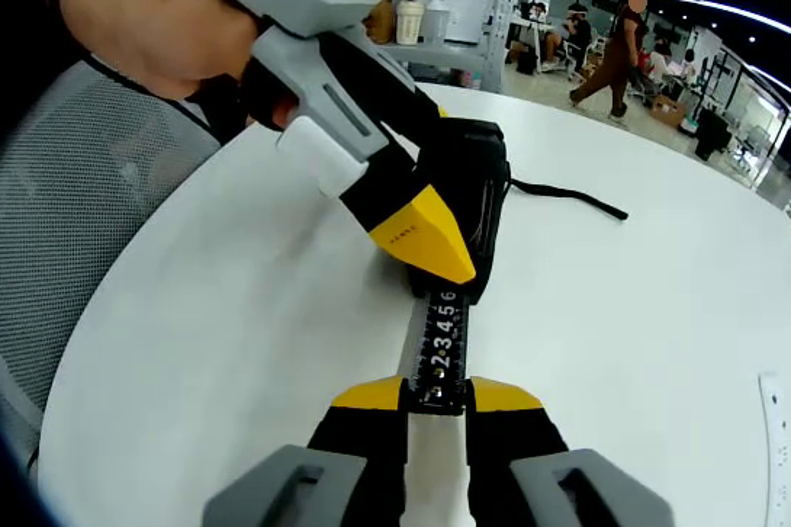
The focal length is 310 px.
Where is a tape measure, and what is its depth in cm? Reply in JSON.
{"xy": [437, 382], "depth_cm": 11.6}
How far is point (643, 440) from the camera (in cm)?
11.5
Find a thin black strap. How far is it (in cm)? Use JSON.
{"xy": [543, 190], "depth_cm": 26.1}
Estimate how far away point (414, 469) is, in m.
0.108
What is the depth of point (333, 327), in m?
0.156
